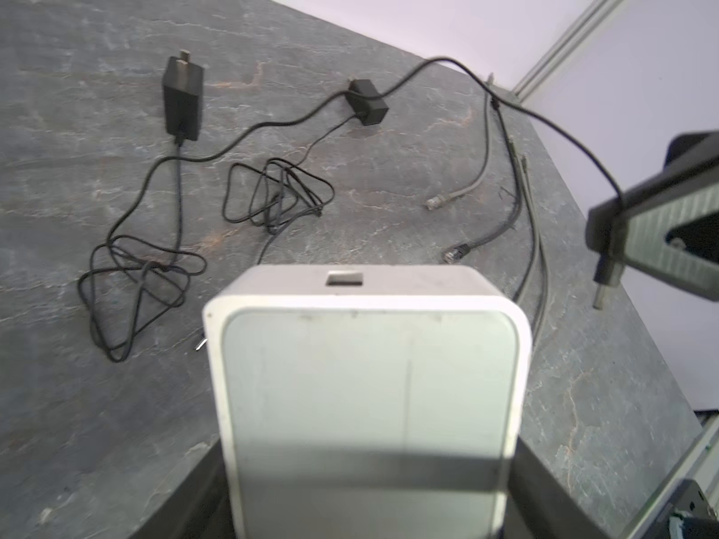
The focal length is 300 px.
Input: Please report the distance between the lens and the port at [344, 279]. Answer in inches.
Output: 2.9 inches
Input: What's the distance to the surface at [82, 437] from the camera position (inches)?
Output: 6.9 inches
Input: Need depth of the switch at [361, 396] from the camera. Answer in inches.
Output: 2.6 inches
